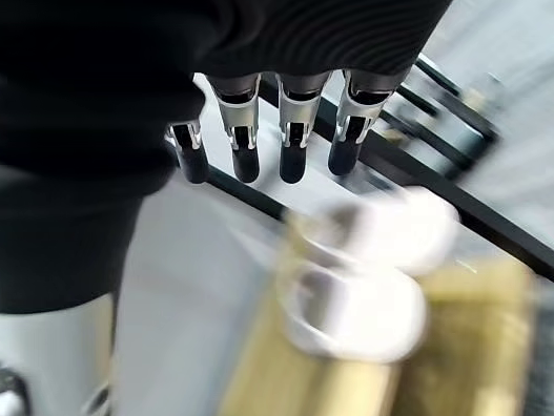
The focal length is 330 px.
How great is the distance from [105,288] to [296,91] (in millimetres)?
107

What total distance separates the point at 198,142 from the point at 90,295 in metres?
0.11

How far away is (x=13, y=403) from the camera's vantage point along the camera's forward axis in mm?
62

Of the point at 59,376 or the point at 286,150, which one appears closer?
the point at 59,376

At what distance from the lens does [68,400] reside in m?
0.07

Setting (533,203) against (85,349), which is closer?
(85,349)

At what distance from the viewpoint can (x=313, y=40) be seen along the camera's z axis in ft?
0.24

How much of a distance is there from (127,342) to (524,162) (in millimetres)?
1021

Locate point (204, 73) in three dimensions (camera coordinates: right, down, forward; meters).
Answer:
(-0.018, -0.033, 0.084)

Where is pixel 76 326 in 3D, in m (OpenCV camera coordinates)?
(-0.040, 0.024, 0.063)

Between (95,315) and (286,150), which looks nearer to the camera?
(95,315)

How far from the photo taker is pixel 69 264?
59 millimetres

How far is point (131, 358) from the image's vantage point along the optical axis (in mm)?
489

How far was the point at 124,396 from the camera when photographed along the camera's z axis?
47.0 centimetres

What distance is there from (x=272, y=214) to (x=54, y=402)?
60.3 centimetres

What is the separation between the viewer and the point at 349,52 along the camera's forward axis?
78 millimetres

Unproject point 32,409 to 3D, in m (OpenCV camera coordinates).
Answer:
(-0.051, 0.042, 0.064)

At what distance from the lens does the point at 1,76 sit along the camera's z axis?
42 mm

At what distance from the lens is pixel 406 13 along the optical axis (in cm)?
6.9

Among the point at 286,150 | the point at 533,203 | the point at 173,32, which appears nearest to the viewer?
the point at 173,32

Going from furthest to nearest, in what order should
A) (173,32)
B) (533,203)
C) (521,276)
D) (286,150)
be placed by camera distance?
(533,203) > (521,276) > (286,150) > (173,32)

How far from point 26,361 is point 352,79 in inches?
4.78

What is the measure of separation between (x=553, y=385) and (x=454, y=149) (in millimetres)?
793
